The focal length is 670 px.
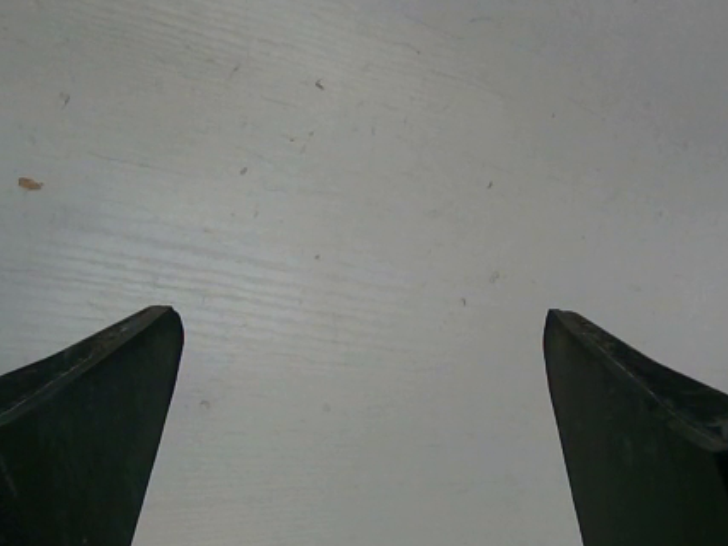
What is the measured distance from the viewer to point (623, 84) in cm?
32.2

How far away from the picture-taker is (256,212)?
0.25 m

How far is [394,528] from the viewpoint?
33.3 cm

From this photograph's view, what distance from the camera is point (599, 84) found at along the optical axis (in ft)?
1.03

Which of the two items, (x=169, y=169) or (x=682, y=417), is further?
(x=169, y=169)

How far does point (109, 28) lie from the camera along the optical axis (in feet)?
0.70

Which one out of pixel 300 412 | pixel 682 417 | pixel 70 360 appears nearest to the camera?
pixel 682 417

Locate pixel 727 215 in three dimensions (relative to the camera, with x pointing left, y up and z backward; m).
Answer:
(-0.216, 0.034, -0.389)

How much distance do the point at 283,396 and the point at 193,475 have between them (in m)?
0.05

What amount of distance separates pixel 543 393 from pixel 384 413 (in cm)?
9.7

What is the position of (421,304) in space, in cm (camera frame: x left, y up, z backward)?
(-2.6, -1.4, -30.2)

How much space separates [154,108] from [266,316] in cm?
9.0

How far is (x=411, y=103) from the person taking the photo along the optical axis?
10.68 inches

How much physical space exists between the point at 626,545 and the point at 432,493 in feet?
0.81

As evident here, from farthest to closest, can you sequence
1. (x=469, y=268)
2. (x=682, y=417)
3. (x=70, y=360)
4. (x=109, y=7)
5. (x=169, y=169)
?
1. (x=469, y=268)
2. (x=169, y=169)
3. (x=109, y=7)
4. (x=70, y=360)
5. (x=682, y=417)

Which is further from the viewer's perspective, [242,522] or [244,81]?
[242,522]

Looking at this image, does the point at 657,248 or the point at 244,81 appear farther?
the point at 657,248

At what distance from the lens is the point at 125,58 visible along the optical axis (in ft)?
0.72

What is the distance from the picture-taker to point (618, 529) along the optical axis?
10.4cm

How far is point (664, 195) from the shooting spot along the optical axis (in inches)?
14.07

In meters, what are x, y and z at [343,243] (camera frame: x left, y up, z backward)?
(0.008, 0.012, -0.275)

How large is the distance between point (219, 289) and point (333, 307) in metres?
0.05

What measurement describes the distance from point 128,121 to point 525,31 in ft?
0.56
